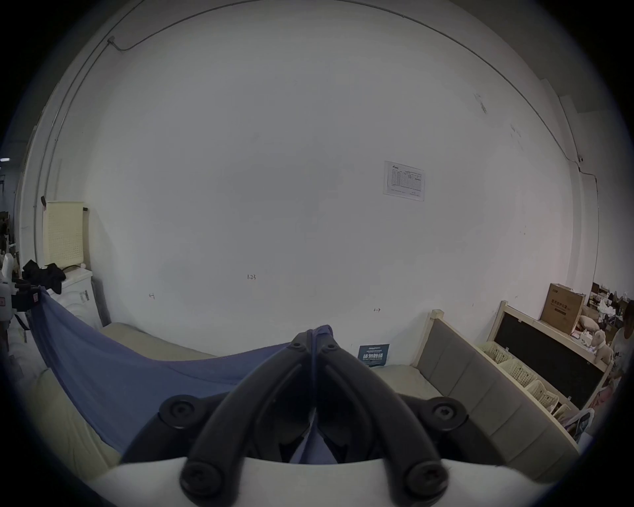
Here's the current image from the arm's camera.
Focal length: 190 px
- How far is the surface at column 177, row 266 from me, looking through this camera, in cm?
= 76.8
- From this vantage point, how far off is the surface at column 415, row 137, in cm?
= 74.2
- Which of the surface at column 454, row 392 and the surface at column 226, row 132 is at the front, depth-wise?
= surface at column 454, row 392
- Measure the surface at column 313, row 88 to the surface at column 248, row 279, straight line. I need it in cm.
= 96.4
- Distance of the surface at column 318, row 309 from the lens, in cm?
= 84.2
- What's the depth of the surface at column 313, row 88 in this frame, in cm?
= 67.4
- What's the distance from my viewpoint to the surface at column 248, row 279, in cm?
= 80.0
- In three-dimensional space, how far apart are the surface at column 177, row 266 and the surface at column 454, row 392, in cm?
= 140.7
